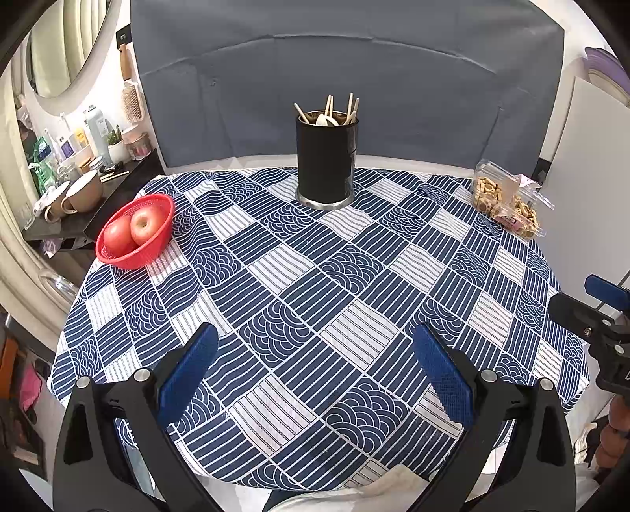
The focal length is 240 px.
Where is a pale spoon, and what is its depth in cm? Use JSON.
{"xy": [328, 118], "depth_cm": 34.6}
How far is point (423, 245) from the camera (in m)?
0.377
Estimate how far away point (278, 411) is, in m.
0.221
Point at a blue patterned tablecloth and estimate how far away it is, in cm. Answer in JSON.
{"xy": [315, 284], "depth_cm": 33.3}
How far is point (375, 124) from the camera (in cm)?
50.2
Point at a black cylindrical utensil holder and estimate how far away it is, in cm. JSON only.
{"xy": [326, 161], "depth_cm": 37.2}
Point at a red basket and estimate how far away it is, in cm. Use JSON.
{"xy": [155, 250], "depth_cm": 33.9}
